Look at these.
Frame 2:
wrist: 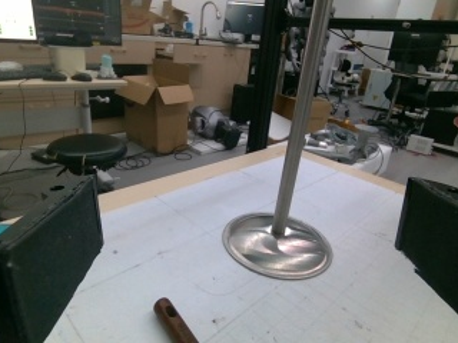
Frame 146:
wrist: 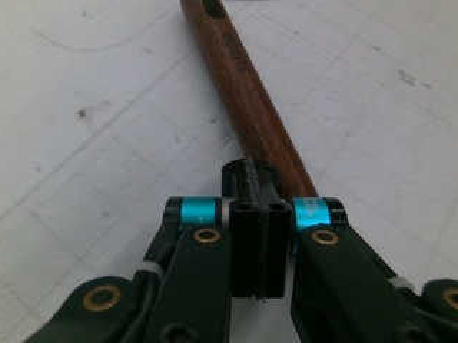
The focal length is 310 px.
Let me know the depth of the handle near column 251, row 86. 0.10 metres
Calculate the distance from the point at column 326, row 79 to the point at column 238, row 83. 0.06 metres
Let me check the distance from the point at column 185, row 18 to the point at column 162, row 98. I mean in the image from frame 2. 1.65 metres
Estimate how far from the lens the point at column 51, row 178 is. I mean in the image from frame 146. 0.11 metres
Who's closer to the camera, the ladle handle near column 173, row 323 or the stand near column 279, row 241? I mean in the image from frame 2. the ladle handle
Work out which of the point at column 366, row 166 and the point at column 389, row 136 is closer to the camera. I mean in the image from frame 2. the point at column 366, row 166
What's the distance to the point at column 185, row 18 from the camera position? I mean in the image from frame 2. 3.42 metres
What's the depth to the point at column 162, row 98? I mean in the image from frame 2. 2.26 metres
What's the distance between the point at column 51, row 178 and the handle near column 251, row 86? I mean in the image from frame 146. 0.08 metres
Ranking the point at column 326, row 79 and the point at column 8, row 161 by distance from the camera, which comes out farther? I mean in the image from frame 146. the point at column 326, row 79
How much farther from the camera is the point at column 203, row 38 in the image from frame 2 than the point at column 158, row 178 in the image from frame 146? 3.24 metres
